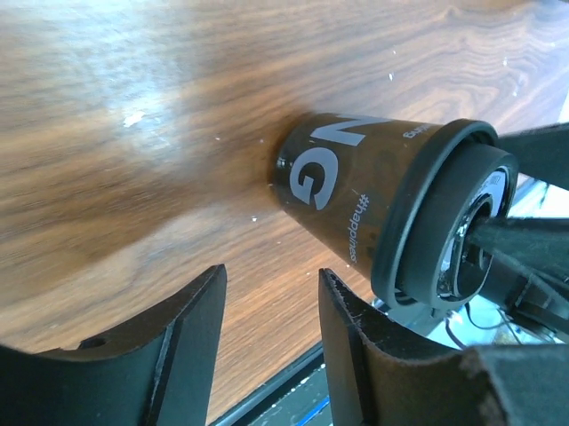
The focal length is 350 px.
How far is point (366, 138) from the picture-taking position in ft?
0.493

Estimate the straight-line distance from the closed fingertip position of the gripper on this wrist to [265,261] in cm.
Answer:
8.0

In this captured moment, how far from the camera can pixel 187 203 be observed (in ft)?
0.569

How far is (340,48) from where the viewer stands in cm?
19.8

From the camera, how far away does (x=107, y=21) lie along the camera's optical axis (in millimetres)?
124

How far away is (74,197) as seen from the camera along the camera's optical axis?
139 mm

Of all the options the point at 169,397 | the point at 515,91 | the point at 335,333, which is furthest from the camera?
the point at 515,91

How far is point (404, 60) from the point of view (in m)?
0.240

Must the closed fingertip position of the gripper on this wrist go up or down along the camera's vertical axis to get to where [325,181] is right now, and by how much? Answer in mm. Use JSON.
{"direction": "up", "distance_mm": 40}

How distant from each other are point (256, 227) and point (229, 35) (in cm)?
10.5

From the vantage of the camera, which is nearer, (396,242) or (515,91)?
(396,242)

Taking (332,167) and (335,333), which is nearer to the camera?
(335,333)

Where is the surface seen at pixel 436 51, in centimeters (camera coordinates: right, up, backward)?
(11.1, 12.5, -26.0)

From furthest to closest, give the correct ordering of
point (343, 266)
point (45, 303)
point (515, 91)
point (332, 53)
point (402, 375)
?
point (515, 91)
point (343, 266)
point (332, 53)
point (45, 303)
point (402, 375)

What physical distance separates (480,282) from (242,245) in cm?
12.8

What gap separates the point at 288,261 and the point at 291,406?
0.171 m

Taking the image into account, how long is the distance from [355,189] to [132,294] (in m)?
0.121

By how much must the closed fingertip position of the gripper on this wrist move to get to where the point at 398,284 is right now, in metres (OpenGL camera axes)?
(0.051, -0.003, 0.011)

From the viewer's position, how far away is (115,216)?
0.153 m

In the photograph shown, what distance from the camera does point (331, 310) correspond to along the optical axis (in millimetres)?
107

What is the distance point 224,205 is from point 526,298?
1.392 ft

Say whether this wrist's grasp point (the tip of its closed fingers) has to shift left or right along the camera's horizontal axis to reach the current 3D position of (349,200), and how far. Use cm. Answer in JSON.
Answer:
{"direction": "right", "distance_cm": 3.3}

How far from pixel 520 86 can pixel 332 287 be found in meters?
0.412

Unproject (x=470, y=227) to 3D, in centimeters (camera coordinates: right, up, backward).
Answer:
(7.4, -0.5, -14.2)

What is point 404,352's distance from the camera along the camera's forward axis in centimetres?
6.4

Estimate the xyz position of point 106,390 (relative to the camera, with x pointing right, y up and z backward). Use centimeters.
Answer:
(-2.7, -2.6, -5.1)

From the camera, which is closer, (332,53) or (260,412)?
(332,53)
